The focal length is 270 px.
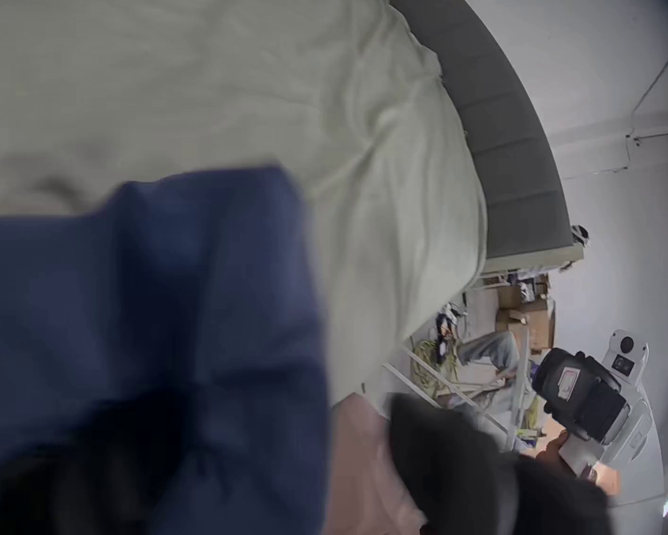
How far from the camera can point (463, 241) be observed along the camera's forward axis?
598 mm

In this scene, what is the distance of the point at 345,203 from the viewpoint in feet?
0.915

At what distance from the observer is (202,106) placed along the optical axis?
0.164 meters

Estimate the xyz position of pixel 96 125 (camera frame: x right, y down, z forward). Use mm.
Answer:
(-141, -93, 105)

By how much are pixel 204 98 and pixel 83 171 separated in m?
0.109

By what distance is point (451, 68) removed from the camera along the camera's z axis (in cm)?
69.6

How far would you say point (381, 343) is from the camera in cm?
31.2

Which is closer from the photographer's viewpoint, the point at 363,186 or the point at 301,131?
the point at 301,131

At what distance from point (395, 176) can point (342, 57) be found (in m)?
0.198

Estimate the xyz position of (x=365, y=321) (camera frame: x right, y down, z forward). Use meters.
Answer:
(0.035, 0.058, 0.286)

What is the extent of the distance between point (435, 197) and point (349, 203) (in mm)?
288

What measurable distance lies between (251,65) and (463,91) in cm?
80.6

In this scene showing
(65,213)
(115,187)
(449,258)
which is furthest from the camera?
(449,258)

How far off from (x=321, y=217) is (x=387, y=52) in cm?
50.2

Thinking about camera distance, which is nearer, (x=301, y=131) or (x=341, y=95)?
(x=301, y=131)

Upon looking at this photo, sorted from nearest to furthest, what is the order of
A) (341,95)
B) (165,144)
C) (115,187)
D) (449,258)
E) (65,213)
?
(65,213) → (115,187) → (165,144) → (341,95) → (449,258)

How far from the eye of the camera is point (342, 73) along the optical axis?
0.313 metres

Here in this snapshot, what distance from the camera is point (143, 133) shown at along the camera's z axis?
0.130 m

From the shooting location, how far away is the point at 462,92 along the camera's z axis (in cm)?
70.2

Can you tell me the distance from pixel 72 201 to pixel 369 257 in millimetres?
276

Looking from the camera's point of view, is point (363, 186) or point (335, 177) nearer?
point (335, 177)

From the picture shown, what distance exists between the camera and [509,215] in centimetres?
70.6

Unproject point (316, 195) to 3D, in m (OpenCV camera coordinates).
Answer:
(-0.015, -0.069, 0.249)
